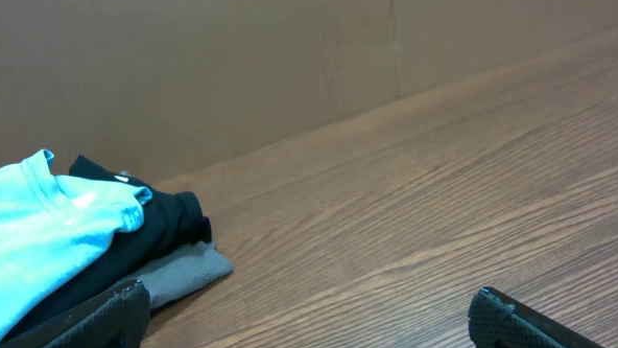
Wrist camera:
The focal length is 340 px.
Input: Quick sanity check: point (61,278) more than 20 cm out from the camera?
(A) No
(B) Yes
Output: B
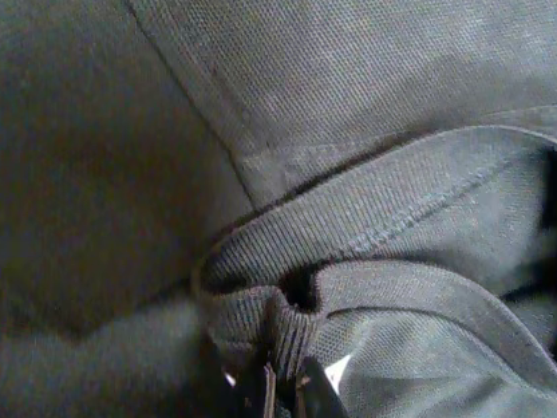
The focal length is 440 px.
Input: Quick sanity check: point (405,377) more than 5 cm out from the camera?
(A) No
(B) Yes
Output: B
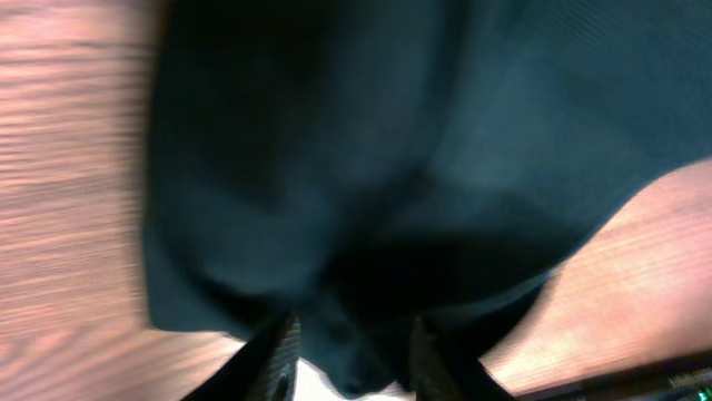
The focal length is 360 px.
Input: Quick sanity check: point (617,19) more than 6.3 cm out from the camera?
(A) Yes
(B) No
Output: A
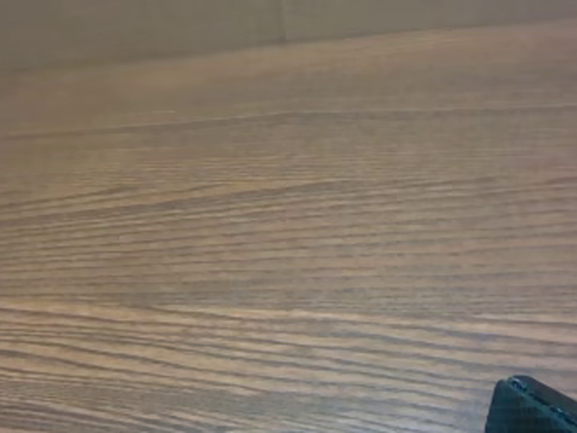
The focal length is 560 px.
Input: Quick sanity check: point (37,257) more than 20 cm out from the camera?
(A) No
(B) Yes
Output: B
